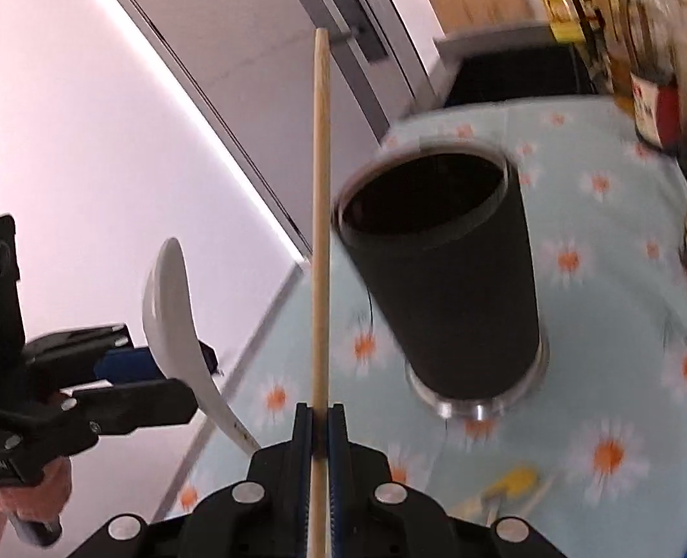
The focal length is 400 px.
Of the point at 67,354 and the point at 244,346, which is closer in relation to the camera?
the point at 67,354

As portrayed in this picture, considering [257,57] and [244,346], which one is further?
[244,346]

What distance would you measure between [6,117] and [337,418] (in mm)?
1463

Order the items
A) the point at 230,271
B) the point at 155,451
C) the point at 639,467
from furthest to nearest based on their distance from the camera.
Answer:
1. the point at 230,271
2. the point at 155,451
3. the point at 639,467

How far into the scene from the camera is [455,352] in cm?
22.4

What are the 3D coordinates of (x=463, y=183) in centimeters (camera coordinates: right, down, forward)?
(7.6, -6.1, 23.6)

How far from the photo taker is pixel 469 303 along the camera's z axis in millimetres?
194

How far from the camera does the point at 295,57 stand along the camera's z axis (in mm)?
1185

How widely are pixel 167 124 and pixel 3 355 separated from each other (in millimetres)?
1516

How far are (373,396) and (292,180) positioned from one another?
144.2cm

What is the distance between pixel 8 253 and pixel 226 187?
1589 mm

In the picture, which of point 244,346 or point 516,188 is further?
point 244,346

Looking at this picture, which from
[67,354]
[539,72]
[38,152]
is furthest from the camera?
[38,152]

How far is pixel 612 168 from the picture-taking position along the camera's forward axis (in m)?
0.378

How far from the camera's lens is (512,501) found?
20.8 cm

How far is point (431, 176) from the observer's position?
0.246 meters

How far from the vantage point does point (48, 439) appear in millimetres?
101

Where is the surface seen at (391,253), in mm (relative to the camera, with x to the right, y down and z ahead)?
(22, -12, 179)

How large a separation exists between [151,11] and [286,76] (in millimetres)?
625

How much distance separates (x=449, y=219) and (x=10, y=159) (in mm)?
1369

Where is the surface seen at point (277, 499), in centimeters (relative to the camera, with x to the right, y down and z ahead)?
(-1.4, 4.7, 7.4)

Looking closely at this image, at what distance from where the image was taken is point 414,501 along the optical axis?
7.2cm

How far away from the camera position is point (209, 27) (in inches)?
45.58
